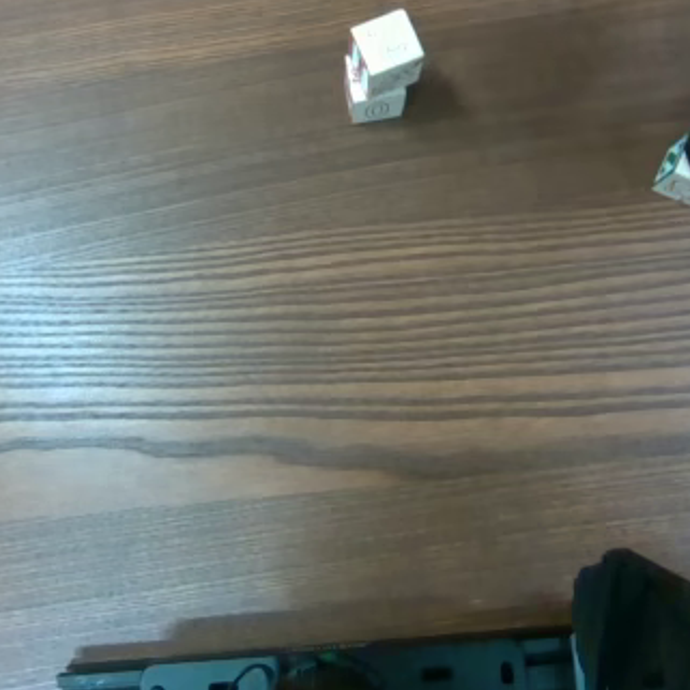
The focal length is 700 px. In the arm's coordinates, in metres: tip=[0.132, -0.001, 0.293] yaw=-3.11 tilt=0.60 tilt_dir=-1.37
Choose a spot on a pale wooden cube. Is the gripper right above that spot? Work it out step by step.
Pale wooden cube: pixel (370, 110)
Where the gripper would land: (323, 471)
Gap right in the image ≈ 0.029 m
Gap up in the image ≈ 0.207 m
Image right, in the arm's axes = (cos(yaw), sin(yaw)) = (cos(-3.11), sin(-3.11)) = (-1.000, -0.032)
Image up, in the arm's axes = (-sin(yaw), cos(yaw)) = (0.032, -1.000)
Move = gap right × image right + gap up × image up = 0.029 × (-1.000, -0.032) + 0.207 × (0.032, -1.000) = (-0.022, -0.208) m
Goal = tip + move = (0.132, -0.001) + (-0.022, -0.208) = (0.110, -0.209) m
Length of the move = √((-0.022)² + (-0.208)²) = 0.209 m
Lined up (within 0.02 m)? 0.209 ≥ 0.02, so no
